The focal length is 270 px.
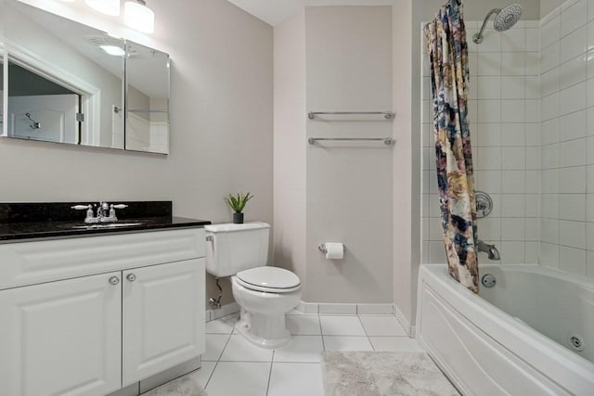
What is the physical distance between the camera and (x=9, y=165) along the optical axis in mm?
1299

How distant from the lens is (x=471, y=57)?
1845 millimetres

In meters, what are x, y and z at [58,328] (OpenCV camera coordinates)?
(-0.93, 0.51, 1.04)

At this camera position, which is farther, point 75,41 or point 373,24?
point 373,24

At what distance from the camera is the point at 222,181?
2.11 meters

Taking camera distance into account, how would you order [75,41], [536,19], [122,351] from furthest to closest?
1. [536,19]
2. [75,41]
3. [122,351]

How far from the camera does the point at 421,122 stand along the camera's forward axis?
184cm

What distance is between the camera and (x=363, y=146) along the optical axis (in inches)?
86.0

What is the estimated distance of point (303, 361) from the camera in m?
1.56

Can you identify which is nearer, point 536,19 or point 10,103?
point 10,103

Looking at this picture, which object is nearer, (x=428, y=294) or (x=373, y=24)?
(x=428, y=294)

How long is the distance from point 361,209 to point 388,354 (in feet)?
3.40

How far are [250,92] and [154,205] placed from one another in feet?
4.00

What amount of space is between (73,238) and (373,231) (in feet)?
6.22

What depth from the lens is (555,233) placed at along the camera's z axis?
1738mm

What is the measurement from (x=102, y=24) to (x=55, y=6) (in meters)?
0.21

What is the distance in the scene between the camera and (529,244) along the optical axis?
1841mm

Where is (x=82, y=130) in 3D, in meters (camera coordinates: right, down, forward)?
(-1.18, -0.37, 1.47)

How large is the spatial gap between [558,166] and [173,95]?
8.53ft

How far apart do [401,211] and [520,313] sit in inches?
36.5

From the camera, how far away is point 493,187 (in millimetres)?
1844

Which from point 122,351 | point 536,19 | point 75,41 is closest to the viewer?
point 122,351

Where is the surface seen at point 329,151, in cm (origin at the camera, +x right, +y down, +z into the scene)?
(26, -38, 220)
